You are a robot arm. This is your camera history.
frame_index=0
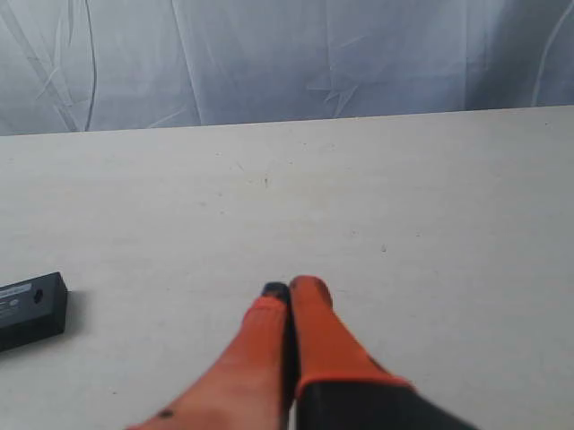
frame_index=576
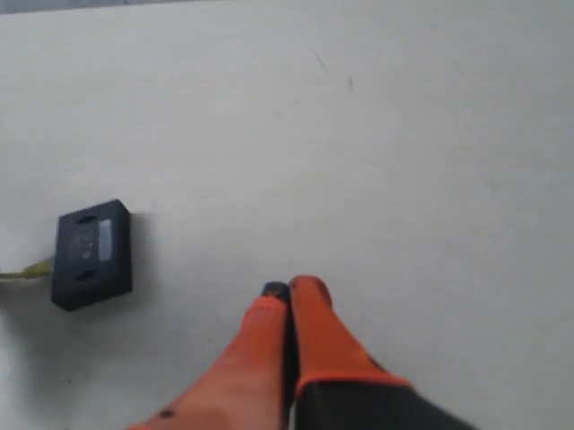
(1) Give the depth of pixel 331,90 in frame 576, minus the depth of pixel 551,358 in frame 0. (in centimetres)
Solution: 12.9 centimeters.
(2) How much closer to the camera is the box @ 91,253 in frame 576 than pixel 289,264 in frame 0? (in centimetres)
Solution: 5.7 centimeters.
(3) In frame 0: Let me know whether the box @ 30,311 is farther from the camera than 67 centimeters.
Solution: No.
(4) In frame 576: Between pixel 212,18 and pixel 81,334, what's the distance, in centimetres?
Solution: 38.3 centimeters.
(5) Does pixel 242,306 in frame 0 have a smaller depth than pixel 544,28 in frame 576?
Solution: Yes.
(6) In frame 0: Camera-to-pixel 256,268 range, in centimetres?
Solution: 40.0 centimeters.
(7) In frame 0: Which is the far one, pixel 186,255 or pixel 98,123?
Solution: Pixel 98,123.
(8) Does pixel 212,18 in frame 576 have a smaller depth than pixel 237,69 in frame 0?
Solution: Yes.
